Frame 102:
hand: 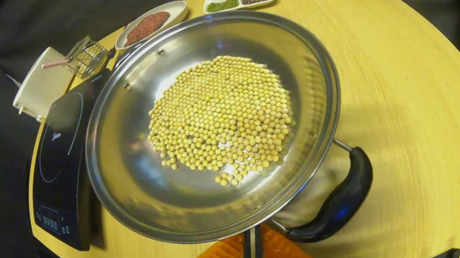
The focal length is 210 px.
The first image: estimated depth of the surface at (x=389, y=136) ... 16.9 centimeters
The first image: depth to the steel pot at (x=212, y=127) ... 20.8 centimeters
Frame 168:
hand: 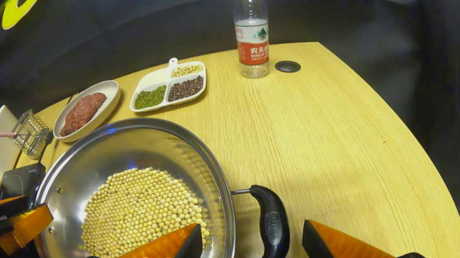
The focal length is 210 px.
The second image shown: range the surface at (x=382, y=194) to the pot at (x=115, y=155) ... 34.8 centimeters
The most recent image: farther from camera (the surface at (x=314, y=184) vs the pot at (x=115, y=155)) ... The pot at (x=115, y=155)
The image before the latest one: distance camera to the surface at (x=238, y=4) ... 35.1 centimeters
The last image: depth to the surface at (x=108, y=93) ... 44.6 centimeters
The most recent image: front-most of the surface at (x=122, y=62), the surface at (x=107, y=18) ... The surface at (x=107, y=18)
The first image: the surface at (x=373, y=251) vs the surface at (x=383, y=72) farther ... The surface at (x=383, y=72)
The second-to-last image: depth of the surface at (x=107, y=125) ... 22.0 centimeters
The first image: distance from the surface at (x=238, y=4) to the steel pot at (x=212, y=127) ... 33.4 centimeters
